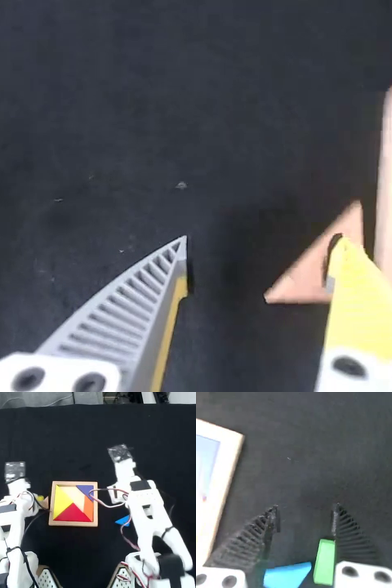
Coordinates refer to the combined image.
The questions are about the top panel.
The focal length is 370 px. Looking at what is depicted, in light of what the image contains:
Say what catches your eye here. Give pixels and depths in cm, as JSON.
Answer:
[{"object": "black cloth", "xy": [123, 123], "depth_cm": 15.1}]

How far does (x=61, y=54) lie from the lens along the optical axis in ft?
0.498

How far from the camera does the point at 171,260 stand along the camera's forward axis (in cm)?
11.8

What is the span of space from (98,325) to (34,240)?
76mm

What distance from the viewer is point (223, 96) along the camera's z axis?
147 mm

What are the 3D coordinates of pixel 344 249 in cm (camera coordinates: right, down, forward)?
(4.8, 1.7, 11.9)

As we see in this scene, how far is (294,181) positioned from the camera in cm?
14.4

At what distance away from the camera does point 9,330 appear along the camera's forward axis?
0.150 metres

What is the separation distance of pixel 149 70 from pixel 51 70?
0.130 feet

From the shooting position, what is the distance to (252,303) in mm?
142

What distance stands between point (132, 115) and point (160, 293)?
0.255 feet

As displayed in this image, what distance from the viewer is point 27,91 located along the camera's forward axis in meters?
0.153

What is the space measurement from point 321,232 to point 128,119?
0.088 m

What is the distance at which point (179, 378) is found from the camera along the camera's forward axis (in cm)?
14.3

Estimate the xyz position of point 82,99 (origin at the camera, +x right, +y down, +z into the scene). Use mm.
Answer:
(-46, -39, 152)
